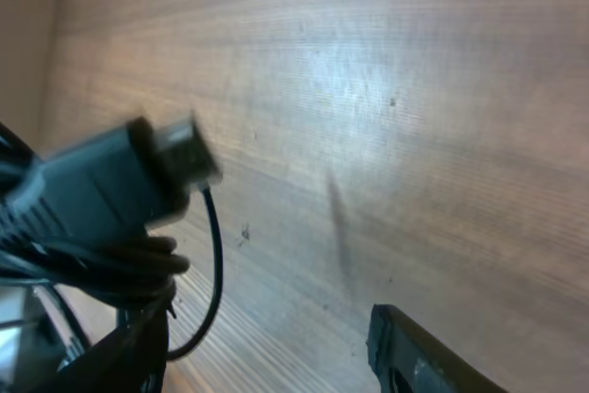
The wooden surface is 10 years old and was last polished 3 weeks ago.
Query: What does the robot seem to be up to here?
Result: Possibly handling a cable
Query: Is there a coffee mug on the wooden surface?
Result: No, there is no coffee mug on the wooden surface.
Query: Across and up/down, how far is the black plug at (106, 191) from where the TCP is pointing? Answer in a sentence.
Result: In its own frame, the gripper should go toward the black plug at (106, 191) by 2.0 in to the left and 0.9 in up.
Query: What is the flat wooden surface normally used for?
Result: Putting things on
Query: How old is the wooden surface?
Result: The wooden surface is 10 years old.
